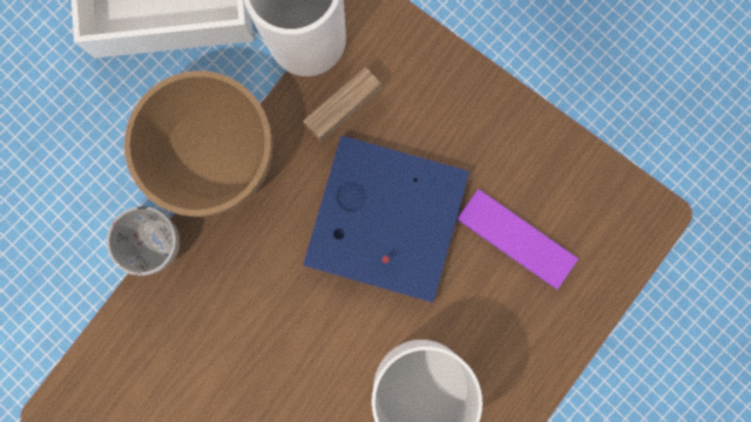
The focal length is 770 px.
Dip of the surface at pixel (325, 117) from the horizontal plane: 0°
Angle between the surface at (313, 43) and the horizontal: 89°
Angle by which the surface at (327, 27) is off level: 90°
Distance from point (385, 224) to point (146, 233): 20.2 cm
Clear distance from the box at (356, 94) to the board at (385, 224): 0.9 cm
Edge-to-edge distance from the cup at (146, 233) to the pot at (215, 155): 0.5 cm
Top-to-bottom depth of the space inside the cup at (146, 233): 3.5 cm
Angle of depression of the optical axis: 84°
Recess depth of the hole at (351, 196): 0.4 cm
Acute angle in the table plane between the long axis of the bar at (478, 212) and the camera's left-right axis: 35°
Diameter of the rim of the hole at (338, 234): 1.0 cm
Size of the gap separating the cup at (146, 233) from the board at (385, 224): 10.2 cm
